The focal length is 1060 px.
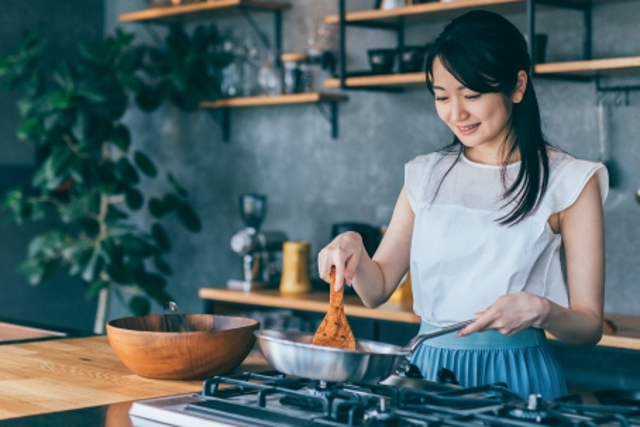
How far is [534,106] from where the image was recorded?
6.75 feet

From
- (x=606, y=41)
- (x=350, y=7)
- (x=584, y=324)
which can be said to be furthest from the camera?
(x=350, y=7)

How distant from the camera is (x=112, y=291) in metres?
5.73

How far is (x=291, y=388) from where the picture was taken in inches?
64.1

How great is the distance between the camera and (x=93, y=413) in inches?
64.4

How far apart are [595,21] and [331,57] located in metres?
1.30

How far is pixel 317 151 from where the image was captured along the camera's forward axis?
487 centimetres

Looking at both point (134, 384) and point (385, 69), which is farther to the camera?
point (385, 69)

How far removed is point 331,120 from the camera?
188 inches

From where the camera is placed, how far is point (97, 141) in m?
4.98

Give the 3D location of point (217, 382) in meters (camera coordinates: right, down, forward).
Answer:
(-0.16, 0.26, 1.63)

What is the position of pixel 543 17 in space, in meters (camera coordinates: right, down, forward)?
(0.85, -0.74, 4.01)

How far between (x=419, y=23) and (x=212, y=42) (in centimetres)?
119

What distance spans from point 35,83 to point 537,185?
3578 millimetres

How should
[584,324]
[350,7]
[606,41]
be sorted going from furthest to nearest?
1. [350,7]
2. [606,41]
3. [584,324]

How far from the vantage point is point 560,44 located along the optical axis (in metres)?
3.95

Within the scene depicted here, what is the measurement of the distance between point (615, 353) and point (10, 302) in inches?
130

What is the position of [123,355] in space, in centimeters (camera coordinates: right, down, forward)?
(-37, 27, 199)

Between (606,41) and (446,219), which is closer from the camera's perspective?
(446,219)

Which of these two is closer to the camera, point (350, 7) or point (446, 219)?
point (446, 219)

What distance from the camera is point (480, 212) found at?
2057 mm

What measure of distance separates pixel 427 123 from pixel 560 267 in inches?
95.2

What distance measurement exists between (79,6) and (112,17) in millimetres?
188
